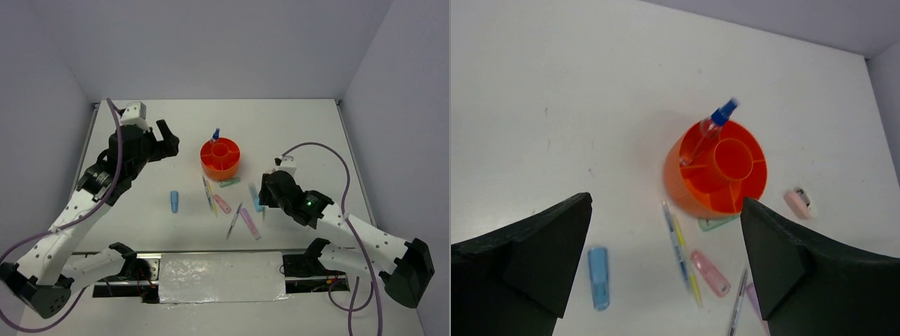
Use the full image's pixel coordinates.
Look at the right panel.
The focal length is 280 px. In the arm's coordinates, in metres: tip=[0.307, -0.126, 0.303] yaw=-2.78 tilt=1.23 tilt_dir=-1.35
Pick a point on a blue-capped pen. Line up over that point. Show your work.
Blue-capped pen: pixel (707, 129)
Where the gripper would land: (602, 239)
Offset right in the picture ≈ 0.122 m
Offset up in the picture ≈ 0.152 m
Picture right, in the arm's axes = (cos(yaw), sin(yaw)) = (cos(-2.78), sin(-2.78)) = (-0.935, -0.354)
Picture up, in the arm's axes = (-sin(yaw), cos(yaw)) = (0.354, -0.935)
Move = offset right × picture right + offset up × picture up = 0.122 × (-0.935, -0.354) + 0.152 × (0.354, -0.935) = (-0.060, -0.185) m
Goal = tip + move = (0.307, -0.126) + (-0.060, -0.185) = (0.247, -0.311) m
Distance to move = √((-0.060)² + (-0.185)²) = 0.194 m
Lined up before the move (within 0.02 m)? 0.194 ≥ 0.02, so no
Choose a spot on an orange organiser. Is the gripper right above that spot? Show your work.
Orange organiser: pixel (717, 168)
Where the gripper would land: (602, 239)
Offset right in the picture ≈ 0.130 m
Offset up in the picture ≈ 0.089 m
Picture right, in the arm's axes = (cos(yaw), sin(yaw)) = (cos(-2.78), sin(-2.78)) = (-0.935, -0.354)
Picture up, in the arm's axes = (-sin(yaw), cos(yaw)) = (0.354, -0.935)
Move = offset right × picture right + offset up × picture up = 0.130 × (-0.935, -0.354) + 0.089 × (0.354, -0.935) = (-0.090, -0.129) m
Goal = tip + move = (0.307, -0.126) + (-0.090, -0.129) = (0.217, -0.255) m
Distance to move = √((-0.090)² + (-0.129)²) = 0.157 m
Lined up (within 0.02 m)? 0.157 ≥ 0.02, so no
